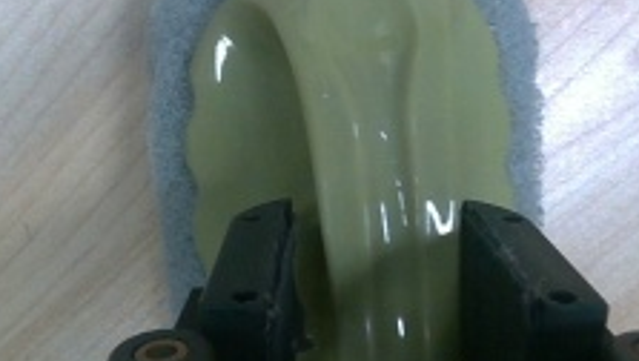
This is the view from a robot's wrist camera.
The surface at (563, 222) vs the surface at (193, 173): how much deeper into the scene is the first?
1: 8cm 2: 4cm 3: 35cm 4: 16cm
2
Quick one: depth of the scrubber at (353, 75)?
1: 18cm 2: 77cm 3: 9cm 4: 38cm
3
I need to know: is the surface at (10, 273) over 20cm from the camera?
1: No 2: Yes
1
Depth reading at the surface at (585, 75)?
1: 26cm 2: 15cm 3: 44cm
2
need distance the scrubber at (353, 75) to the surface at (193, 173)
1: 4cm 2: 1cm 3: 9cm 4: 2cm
1
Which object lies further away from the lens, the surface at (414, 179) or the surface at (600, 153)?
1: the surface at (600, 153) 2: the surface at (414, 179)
1
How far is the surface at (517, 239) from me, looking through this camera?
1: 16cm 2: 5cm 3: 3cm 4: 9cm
4
